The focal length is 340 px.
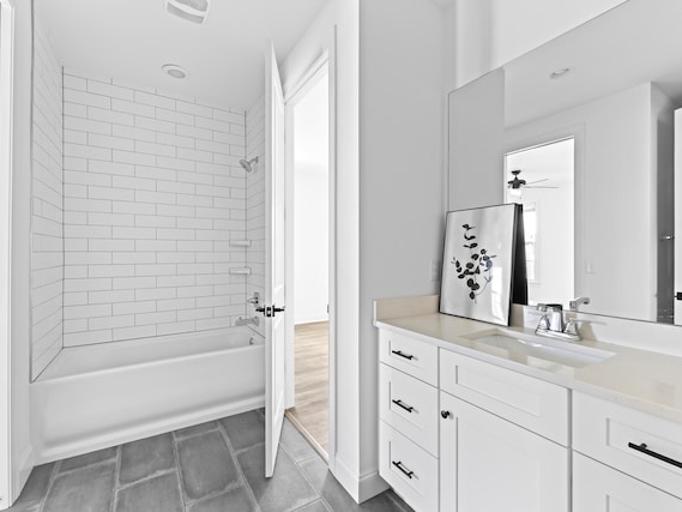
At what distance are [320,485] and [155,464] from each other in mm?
984

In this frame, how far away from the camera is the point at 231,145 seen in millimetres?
3326

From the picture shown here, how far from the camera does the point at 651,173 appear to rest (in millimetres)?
1214

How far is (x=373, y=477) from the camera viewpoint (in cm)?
168

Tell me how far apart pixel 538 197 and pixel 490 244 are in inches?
11.6

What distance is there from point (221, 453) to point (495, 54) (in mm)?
2716

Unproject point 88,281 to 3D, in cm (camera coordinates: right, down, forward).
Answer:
(-208, 21, 272)

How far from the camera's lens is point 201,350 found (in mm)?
3050

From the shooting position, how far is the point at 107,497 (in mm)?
1669

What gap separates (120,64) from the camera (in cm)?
254

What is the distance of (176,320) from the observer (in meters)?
3.07

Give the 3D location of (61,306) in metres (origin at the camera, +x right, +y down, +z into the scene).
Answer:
(-2.21, 0.40, 2.61)

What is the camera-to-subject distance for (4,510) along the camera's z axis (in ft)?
5.09

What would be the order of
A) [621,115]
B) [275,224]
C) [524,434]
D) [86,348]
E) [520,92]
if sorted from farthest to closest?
[86,348]
[275,224]
[520,92]
[621,115]
[524,434]

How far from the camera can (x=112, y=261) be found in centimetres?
282

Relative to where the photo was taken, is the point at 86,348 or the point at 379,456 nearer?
the point at 379,456

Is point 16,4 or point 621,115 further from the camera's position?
point 16,4

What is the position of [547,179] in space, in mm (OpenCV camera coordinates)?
(924, -344, 1526)

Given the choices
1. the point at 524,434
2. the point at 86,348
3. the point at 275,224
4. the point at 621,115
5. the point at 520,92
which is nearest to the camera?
the point at 524,434

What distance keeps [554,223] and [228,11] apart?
2127 millimetres

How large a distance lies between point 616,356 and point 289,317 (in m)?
1.99

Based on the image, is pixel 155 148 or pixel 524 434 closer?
pixel 524 434

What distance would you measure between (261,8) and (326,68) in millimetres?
496
